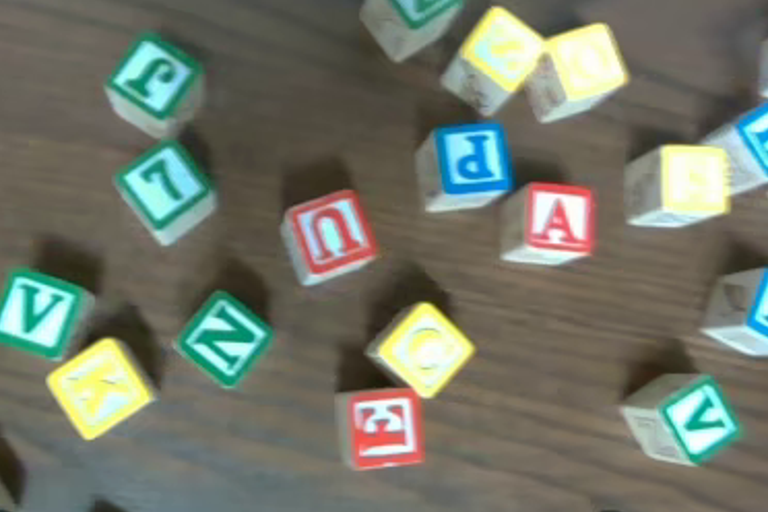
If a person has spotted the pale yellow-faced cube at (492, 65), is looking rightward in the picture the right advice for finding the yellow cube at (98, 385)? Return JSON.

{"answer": "no"}

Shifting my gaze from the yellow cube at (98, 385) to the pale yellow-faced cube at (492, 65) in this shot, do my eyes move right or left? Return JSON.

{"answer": "right"}

